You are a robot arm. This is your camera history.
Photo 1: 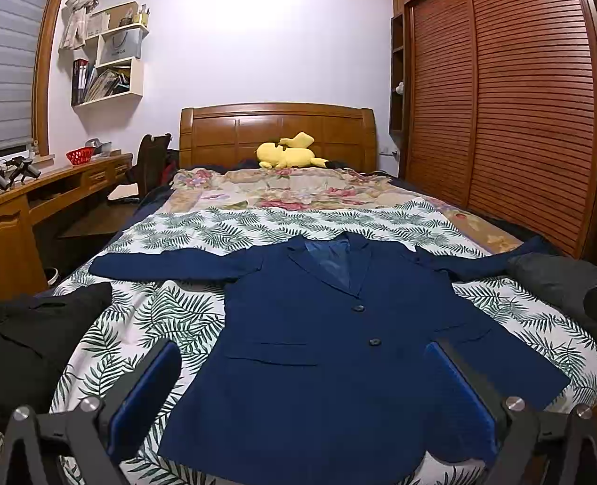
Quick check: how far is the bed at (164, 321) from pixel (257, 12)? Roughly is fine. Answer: about 2.3 meters
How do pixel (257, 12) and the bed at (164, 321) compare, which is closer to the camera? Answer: the bed at (164, 321)
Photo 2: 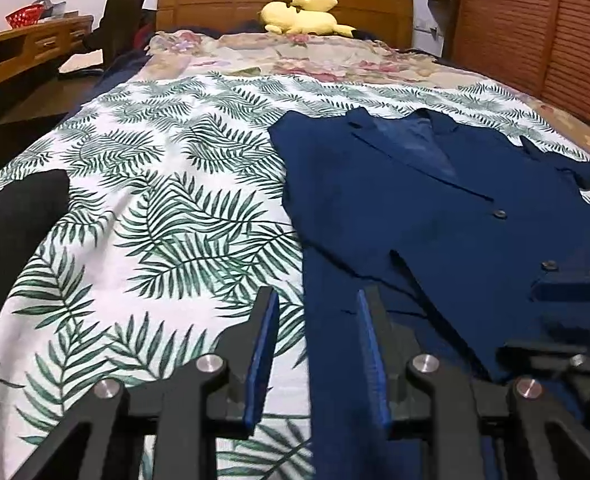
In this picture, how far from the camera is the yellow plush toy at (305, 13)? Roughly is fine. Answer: about 1.5 meters
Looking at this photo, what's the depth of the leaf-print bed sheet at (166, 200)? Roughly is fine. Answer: about 0.3 meters
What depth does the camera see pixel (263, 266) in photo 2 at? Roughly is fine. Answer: about 0.3 meters
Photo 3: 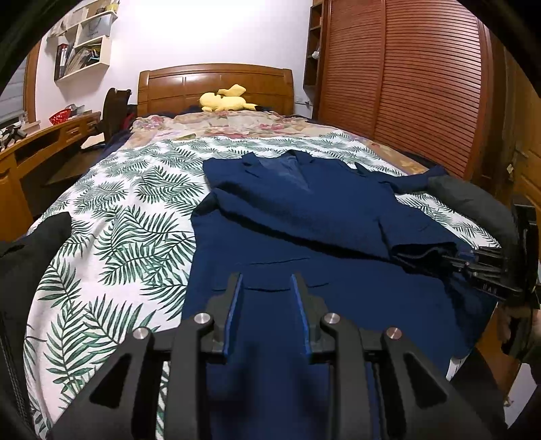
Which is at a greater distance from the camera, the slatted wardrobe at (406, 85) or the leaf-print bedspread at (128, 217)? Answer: the slatted wardrobe
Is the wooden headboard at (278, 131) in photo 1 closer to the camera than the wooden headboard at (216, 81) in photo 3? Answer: nope
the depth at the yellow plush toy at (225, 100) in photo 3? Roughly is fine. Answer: about 1.4 meters
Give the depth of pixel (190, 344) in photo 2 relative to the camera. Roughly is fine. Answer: about 0.2 meters
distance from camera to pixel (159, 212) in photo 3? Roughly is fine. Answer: about 0.3 meters
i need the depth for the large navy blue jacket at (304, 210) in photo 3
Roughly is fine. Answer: about 0.3 meters
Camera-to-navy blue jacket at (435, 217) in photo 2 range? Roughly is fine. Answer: about 0.3 meters
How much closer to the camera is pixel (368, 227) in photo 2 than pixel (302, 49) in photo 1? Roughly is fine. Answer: 1.6 meters
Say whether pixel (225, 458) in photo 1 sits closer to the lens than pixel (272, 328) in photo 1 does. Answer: yep
